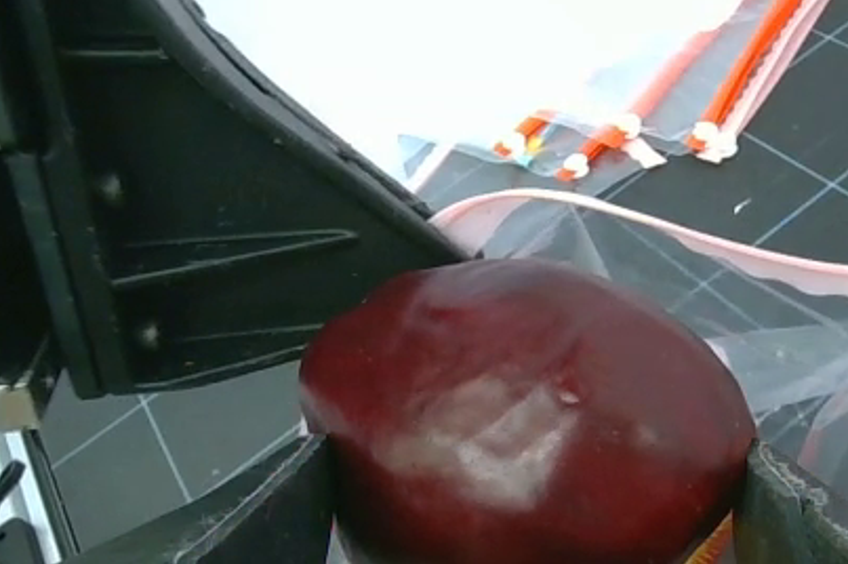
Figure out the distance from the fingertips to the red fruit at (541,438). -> 2.8 centimetres
